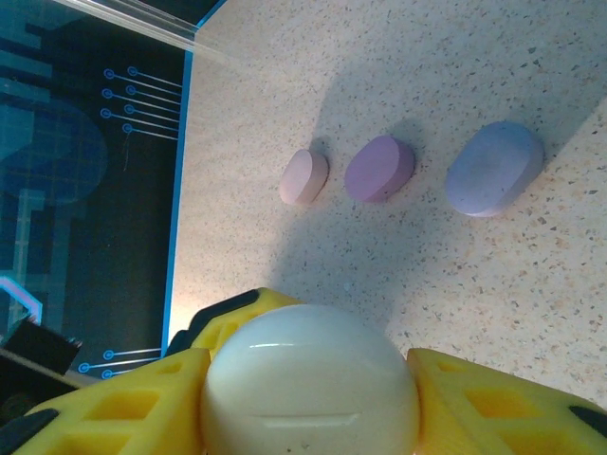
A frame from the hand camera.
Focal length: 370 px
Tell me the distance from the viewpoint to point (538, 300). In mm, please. About 213 mm.
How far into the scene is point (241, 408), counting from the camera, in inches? About 2.8 in.
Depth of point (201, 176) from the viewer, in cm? About 62.2 cm.
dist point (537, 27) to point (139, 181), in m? About 0.678 m.
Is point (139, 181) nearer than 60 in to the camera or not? Yes.
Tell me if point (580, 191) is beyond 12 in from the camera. No.
